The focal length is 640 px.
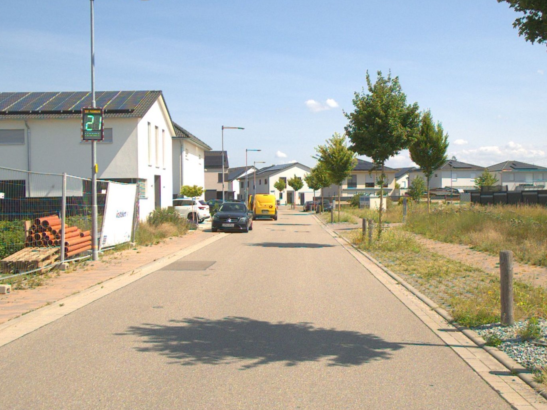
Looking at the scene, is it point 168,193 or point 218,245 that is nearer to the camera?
point 218,245

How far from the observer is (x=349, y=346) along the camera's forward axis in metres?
6.90

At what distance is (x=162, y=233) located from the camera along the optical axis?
25.5 metres

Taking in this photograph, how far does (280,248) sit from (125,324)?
12714 millimetres

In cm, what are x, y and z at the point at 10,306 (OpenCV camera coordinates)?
(-374, 137, 932)

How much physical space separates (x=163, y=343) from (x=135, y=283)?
525cm

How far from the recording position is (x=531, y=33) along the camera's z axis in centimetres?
714

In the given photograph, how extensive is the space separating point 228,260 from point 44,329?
9.34 metres

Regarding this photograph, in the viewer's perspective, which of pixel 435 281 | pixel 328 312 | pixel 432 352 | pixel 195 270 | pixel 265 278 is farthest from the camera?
pixel 195 270

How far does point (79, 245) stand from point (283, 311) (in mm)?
7640

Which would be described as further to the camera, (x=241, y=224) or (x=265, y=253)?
(x=241, y=224)

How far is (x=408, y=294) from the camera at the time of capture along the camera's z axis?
1071 centimetres

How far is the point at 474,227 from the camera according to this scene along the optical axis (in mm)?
22321

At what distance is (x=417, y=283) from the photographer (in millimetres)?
11765

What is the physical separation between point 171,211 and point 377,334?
92.8ft

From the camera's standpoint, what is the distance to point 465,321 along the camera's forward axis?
26.1ft

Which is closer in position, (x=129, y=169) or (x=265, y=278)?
(x=265, y=278)

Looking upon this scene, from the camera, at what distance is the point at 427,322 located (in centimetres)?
819

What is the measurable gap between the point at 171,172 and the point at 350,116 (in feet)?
89.0

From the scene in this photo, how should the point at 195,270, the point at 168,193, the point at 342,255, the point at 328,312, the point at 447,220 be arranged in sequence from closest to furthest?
the point at 328,312
the point at 195,270
the point at 342,255
the point at 447,220
the point at 168,193

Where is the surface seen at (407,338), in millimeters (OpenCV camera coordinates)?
(1509, 1441, 7237)

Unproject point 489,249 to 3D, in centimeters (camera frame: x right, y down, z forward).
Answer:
(602, 118, 1776)

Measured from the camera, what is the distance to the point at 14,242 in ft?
87.0
